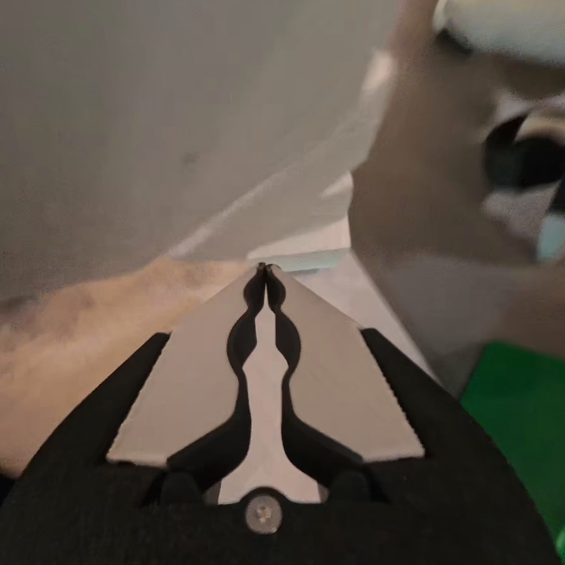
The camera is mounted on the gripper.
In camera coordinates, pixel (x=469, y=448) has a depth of 2.6 in.
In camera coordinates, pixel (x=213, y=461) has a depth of 2.6 in.
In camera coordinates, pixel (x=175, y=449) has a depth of 2.4 in.
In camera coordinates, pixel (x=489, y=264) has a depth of 8.6 in.
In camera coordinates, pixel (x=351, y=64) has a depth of 3.8 in.
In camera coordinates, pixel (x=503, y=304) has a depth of 8.7 in.
